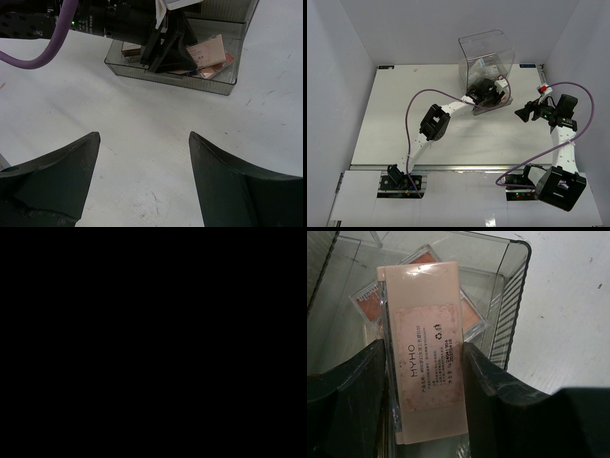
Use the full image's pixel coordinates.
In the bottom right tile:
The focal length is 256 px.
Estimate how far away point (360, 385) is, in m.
0.096
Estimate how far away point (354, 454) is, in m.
0.089
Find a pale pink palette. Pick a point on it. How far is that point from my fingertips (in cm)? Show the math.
Where the fingertips would meet: at (424, 347), depth ≈ 14.9 cm
Pale pink palette: at (423, 290), depth ≈ 13.7 cm
Forward = object depth - fingertip depth = 13.7 - 14.9 = -1.2 cm
Right of the fingertips ≈ 0.0 cm
Down from the fingertips ≈ -3.2 cm
Straight-line distance = √(forward² + right² + down²) = √((-1.2)² + 0.0² + (-3.2)²) = 3.4 cm
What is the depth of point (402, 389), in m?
0.145
